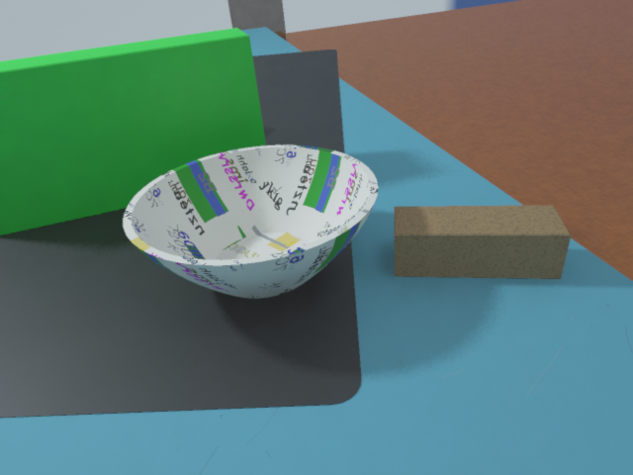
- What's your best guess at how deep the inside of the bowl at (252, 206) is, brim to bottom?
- 4.2 cm
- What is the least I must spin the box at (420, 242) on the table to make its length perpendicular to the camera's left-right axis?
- 79 deg
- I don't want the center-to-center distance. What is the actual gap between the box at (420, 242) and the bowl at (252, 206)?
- 1.6 cm
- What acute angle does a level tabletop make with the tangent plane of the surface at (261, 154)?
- 68 deg
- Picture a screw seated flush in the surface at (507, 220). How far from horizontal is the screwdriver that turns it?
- 90 deg
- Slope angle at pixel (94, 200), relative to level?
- 90 deg
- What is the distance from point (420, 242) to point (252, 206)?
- 10.9 cm
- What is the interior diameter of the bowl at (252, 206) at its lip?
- 11.9 cm
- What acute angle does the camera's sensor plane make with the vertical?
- 32 deg
